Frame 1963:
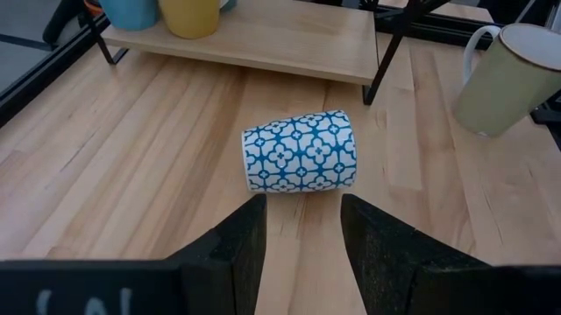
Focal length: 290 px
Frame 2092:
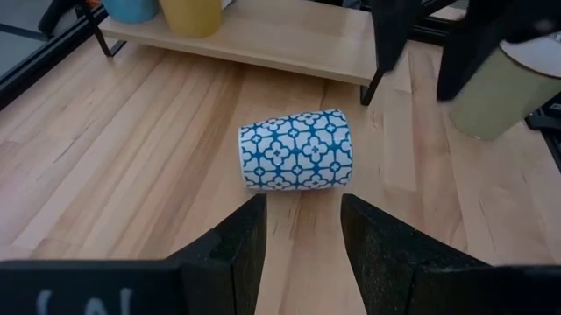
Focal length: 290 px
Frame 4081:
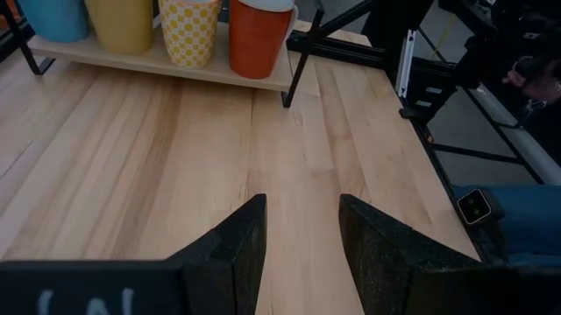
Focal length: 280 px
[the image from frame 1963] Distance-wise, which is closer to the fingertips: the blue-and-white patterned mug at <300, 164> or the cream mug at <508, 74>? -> the blue-and-white patterned mug
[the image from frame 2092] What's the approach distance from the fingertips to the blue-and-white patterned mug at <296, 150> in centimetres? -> about 15.6 centimeters
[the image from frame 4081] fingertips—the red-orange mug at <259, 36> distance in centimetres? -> about 36.8 centimeters
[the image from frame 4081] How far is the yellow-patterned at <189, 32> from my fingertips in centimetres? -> about 38.8 centimeters
